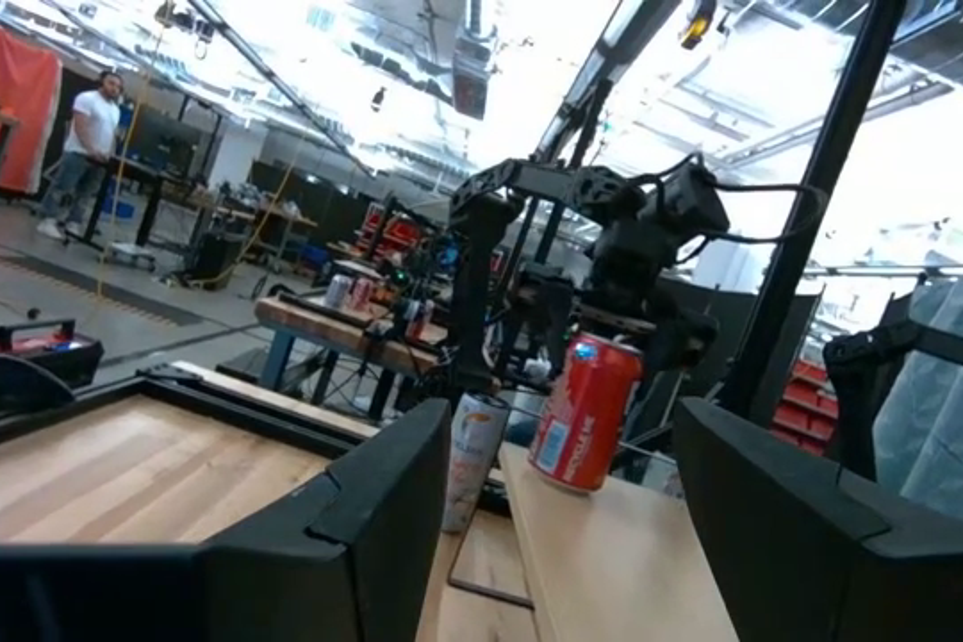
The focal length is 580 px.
**Question:** 16 centimetres forward along the gripper axis — would that still leave it short of the red can at pixel x=592, y=393? Answer yes or no.
**Answer:** Yes

**Question:** Is the tool tip left of the red can at pixel x=592, y=393? Answer yes or no.
**Answer:** Yes

